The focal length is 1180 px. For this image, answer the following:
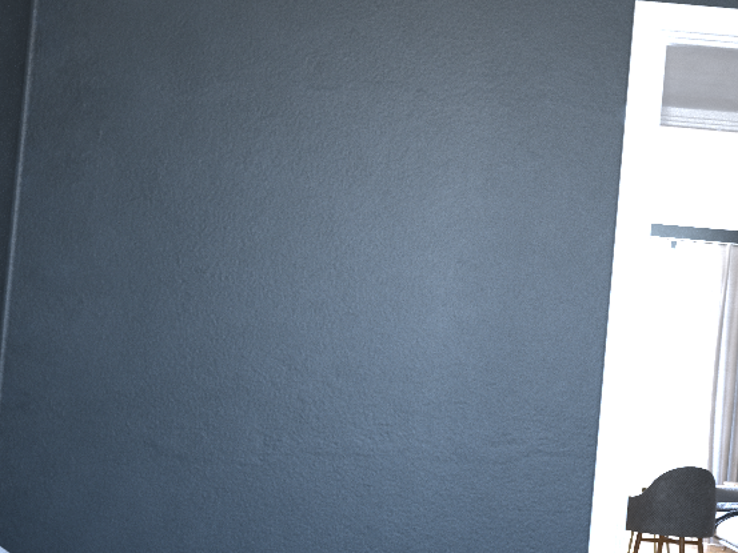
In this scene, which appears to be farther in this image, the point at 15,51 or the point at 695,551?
the point at 695,551

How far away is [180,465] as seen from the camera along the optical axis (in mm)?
3475

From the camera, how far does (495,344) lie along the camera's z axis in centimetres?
343

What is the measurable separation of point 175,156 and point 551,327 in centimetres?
121

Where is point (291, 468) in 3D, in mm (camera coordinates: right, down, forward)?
(-226, 560, 3445)

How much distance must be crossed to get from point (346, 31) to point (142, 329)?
3.48ft

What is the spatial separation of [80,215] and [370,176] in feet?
2.81

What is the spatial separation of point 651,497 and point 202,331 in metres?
4.58

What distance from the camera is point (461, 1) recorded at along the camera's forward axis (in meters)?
3.56

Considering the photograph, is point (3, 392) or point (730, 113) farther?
point (730, 113)

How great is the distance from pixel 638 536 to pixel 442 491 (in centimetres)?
440

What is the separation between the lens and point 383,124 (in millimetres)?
3534

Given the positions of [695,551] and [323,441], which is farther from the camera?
[695,551]

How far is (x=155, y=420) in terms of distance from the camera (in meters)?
3.50

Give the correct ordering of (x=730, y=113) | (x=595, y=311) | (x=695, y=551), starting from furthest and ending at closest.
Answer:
(x=695, y=551) → (x=730, y=113) → (x=595, y=311)

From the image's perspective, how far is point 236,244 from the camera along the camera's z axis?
139 inches

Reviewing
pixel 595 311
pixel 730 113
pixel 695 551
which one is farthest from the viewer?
pixel 695 551

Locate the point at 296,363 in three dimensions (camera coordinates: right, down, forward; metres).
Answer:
(-0.21, 0.25, 3.48)

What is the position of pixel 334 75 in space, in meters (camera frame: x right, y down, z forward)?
(-0.10, -0.59, 3.56)

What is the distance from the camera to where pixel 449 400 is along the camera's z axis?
11.2 feet

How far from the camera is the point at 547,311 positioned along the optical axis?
3.43 meters

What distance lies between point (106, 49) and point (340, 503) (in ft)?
4.92

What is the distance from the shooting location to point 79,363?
353 centimetres
